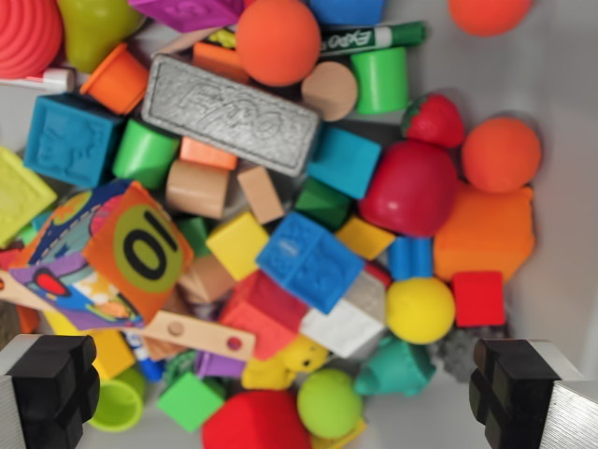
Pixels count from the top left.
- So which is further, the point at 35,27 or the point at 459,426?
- the point at 459,426
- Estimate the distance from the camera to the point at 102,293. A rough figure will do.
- 31 centimetres
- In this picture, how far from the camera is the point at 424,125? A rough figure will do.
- 37 centimetres
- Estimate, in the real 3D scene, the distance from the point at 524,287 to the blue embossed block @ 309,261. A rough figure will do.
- 21 centimetres
